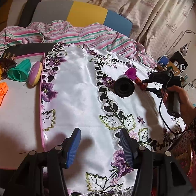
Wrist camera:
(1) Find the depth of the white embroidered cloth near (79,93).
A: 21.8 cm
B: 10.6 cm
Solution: A
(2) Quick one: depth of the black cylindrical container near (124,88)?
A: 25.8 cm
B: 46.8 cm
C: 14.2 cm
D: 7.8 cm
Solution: A
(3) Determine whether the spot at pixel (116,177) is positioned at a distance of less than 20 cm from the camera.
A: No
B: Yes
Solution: B
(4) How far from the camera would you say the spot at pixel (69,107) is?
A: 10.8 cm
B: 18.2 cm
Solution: B
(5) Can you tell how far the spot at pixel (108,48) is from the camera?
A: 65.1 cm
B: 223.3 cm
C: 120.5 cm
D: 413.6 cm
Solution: A
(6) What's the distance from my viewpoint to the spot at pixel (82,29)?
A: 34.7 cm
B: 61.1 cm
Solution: B
